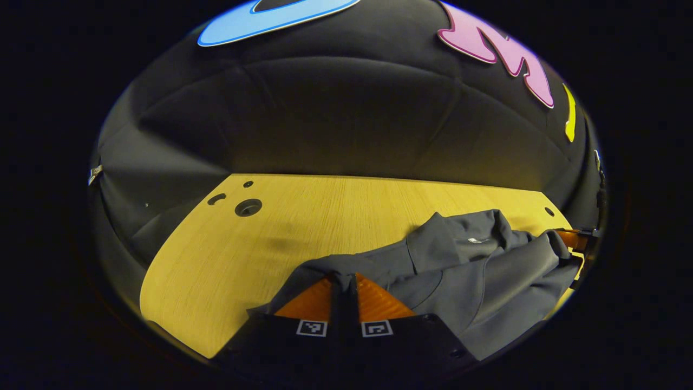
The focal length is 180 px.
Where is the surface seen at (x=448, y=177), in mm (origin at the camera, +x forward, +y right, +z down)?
(339, 230, -56)

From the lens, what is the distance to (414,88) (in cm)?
19.0

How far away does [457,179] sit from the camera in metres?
0.34

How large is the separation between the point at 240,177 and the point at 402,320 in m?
0.43

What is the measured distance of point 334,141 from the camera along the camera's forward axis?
284 millimetres

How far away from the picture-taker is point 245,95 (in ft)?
0.65

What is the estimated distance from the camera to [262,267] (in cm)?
18.2

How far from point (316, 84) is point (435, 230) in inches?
11.22

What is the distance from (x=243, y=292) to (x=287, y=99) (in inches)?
11.99

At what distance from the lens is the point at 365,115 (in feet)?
0.78

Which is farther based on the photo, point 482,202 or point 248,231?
point 482,202

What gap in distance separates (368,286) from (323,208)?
0.19m

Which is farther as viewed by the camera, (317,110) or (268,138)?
(268,138)

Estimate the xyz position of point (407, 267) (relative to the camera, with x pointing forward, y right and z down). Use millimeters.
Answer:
(185, 74, 93)

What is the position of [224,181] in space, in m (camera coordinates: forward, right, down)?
(0.354, -0.302, -0.051)

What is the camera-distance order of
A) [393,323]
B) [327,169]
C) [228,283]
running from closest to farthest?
[393,323]
[228,283]
[327,169]

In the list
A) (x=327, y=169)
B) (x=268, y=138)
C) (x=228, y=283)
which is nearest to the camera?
(x=228, y=283)

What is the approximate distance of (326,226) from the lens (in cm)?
25.0

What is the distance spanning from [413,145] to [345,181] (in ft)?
0.51

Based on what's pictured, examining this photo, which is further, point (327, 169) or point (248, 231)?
point (327, 169)

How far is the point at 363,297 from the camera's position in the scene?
3.87 inches

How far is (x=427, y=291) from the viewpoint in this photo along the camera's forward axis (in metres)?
0.14

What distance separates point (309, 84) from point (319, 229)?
243mm
